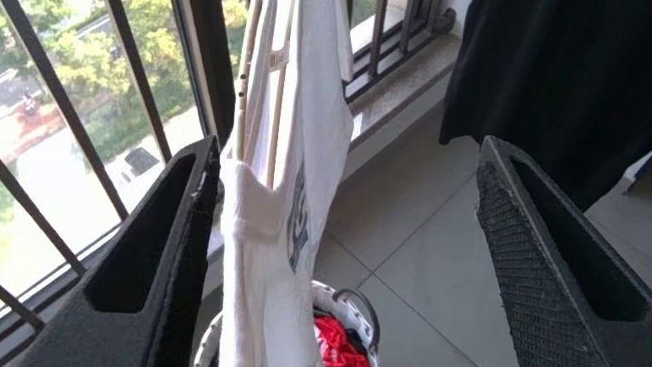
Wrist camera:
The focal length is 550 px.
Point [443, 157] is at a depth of 1.60 meters.
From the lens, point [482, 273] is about 1.46 meters away.
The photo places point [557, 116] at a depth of 0.89 meters.
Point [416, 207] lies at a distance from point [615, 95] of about 0.75 meters.
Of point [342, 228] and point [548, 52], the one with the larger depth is point [342, 228].
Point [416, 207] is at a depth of 1.52 meters.
